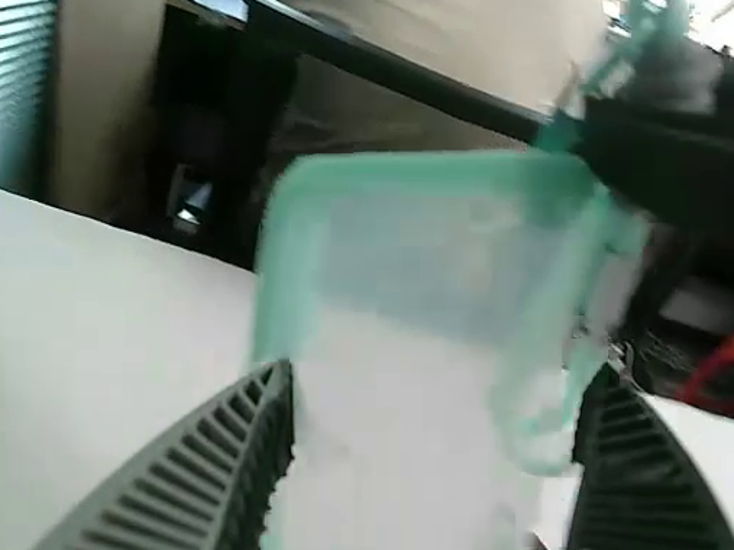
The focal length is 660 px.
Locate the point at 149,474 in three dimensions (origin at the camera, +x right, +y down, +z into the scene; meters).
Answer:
(-0.031, 0.028, 0.092)

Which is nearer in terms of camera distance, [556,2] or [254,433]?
[254,433]

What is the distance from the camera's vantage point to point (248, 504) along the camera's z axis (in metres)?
0.099

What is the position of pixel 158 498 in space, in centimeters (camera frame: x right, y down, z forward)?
(-2.8, 3.0, 8.9)

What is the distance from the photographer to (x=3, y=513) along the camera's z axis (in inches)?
11.69

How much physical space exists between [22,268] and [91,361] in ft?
0.288

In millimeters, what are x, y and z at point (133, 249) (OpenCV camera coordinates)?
(-170, -18, 469)

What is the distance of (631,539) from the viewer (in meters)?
0.090

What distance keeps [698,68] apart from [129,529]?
0.123 metres

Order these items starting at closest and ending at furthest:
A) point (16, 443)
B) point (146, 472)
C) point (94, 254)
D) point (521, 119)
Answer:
point (146, 472) < point (16, 443) < point (94, 254) < point (521, 119)

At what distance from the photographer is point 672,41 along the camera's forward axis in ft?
0.412

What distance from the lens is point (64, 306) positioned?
1.344 ft

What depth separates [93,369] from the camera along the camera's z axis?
381 mm

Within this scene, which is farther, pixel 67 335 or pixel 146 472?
pixel 67 335

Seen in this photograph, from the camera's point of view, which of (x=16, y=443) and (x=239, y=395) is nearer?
(x=239, y=395)

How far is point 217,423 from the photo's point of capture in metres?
0.105

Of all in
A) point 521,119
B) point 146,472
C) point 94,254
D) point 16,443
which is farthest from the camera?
point 521,119

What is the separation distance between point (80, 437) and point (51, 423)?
0.057 feet

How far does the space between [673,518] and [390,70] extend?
584mm

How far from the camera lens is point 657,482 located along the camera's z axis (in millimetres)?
98

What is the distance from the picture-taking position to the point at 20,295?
0.401 m

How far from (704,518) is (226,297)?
0.409 metres

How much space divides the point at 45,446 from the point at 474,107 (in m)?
0.483
